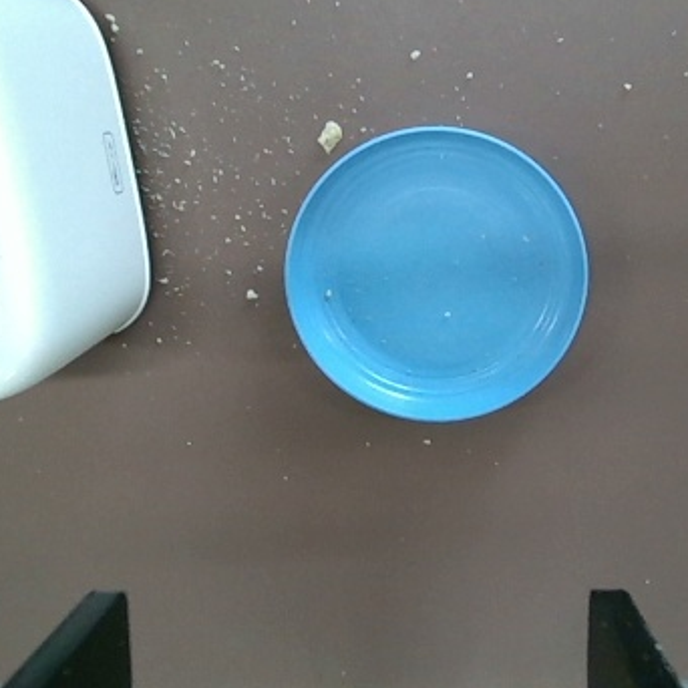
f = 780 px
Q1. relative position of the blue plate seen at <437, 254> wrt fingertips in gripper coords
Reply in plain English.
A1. The hand-frame displacement from the fingertips to the blue plate seen at <437, 254> is 2.7 centimetres right, 6.9 centimetres up and 36.8 centimetres forward.

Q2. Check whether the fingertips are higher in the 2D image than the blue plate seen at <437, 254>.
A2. No.

